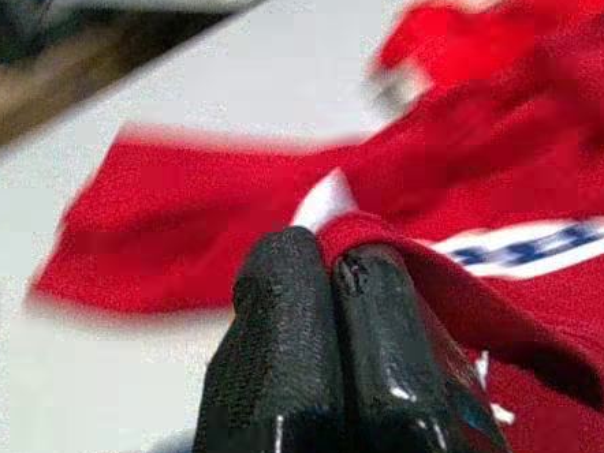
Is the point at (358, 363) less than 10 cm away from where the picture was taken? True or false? True
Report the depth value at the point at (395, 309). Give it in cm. I'd say 6.7 cm.
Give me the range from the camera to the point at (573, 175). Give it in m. Somewhere near 0.282 m.
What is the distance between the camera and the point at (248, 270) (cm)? About 7.9 cm.
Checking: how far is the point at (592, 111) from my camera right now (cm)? Close to 29.6 cm.
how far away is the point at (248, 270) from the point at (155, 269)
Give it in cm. I'd say 29.9 cm.
